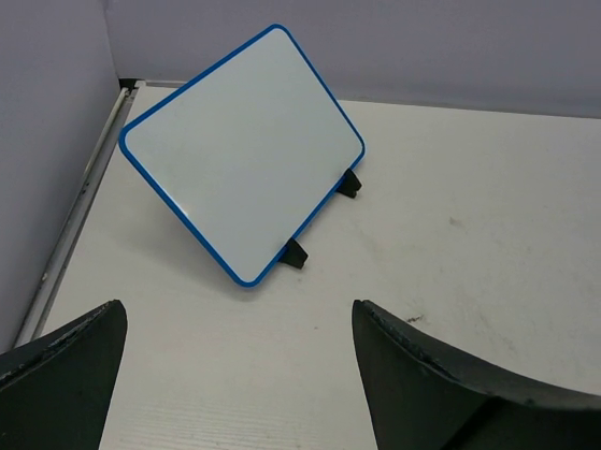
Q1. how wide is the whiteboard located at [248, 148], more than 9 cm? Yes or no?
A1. yes

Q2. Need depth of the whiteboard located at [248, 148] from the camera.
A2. approximately 48.2 cm

